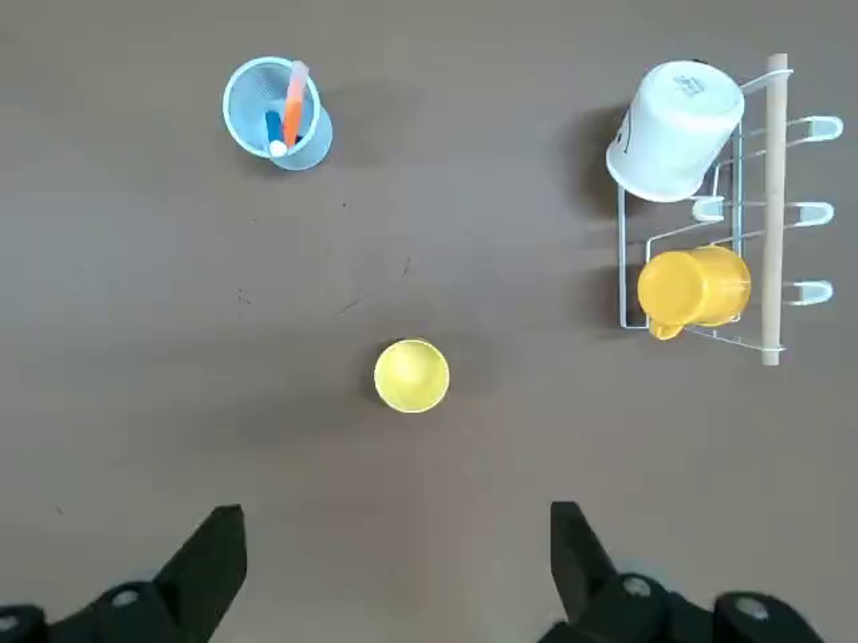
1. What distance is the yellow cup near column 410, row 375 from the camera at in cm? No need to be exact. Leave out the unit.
59
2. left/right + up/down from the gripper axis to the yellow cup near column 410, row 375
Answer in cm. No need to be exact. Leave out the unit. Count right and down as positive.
(-2, 6)
